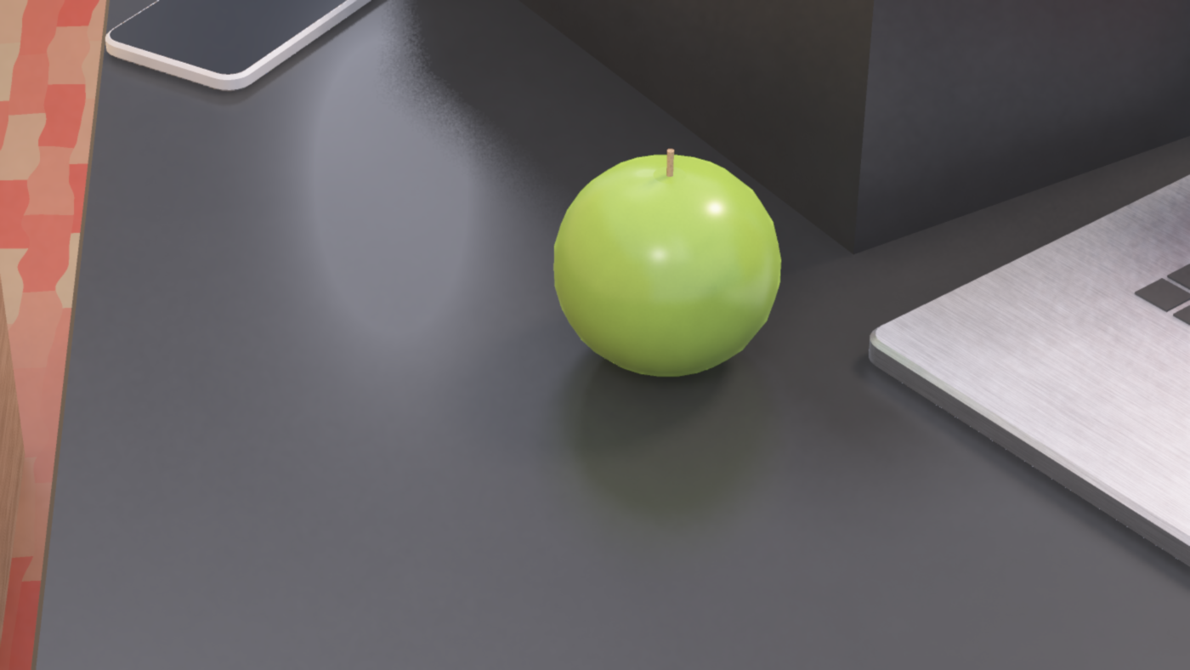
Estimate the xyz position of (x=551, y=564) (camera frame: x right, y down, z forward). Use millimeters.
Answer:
(-15, 77, 889)

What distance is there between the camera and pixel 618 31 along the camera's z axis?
3.801ft

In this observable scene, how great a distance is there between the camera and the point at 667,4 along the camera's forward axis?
1.116 meters

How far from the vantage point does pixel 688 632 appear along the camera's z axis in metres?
0.861

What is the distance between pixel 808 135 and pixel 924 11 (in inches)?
3.01

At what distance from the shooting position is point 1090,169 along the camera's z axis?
110.7cm

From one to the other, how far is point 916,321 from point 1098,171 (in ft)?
0.528

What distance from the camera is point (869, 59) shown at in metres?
1.002

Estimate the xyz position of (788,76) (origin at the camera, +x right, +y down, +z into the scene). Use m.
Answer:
(0.077, -0.104, 1.053)

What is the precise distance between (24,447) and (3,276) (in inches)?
9.80

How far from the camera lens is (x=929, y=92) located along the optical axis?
102.9 cm

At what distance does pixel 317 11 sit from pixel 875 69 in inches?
12.11

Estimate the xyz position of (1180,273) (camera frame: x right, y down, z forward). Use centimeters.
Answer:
(22.7, -2.4, 101.9)

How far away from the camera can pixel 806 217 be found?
107.3 cm

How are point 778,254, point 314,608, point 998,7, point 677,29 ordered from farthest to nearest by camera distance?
1. point 677,29
2. point 998,7
3. point 778,254
4. point 314,608

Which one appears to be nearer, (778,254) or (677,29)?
(778,254)

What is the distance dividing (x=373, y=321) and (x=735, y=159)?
18.8cm

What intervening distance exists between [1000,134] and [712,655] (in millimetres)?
309

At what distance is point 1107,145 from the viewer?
1105 millimetres

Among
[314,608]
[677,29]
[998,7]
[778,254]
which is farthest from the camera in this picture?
[677,29]

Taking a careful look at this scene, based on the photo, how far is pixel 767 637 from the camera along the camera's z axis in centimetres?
85.9

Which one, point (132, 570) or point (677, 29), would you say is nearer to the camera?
point (132, 570)

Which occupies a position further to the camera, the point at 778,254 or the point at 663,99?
the point at 663,99
